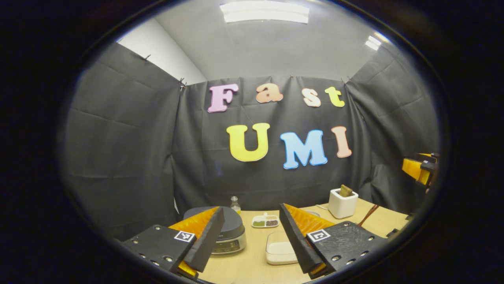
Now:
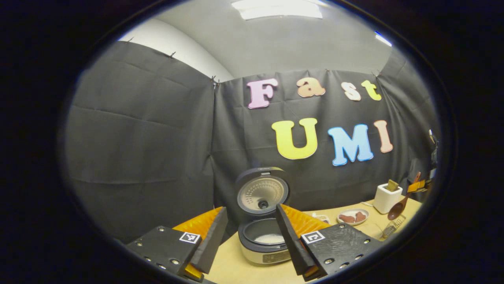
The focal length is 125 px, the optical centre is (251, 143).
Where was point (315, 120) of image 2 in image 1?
[268, 125]
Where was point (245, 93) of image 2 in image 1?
[207, 97]
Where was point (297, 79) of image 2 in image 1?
[258, 85]
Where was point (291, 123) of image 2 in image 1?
[245, 127]
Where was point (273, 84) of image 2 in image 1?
[234, 89]
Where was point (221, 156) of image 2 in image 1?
[180, 156]
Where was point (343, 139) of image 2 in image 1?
[295, 144]
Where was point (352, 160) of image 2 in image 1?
[304, 164]
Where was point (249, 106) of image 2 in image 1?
[209, 110]
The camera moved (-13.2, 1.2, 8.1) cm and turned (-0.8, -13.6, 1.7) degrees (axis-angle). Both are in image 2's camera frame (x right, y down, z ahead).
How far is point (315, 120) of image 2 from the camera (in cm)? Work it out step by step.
Match in image 1: (268, 125)
Lens distortion: too large to triangulate
Depth by eye ≈ 88.7 cm
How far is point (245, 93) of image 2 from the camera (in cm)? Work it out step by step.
Match in image 1: (207, 97)
Lens distortion: too large to triangulate
Depth by eye ≈ 118.2 cm
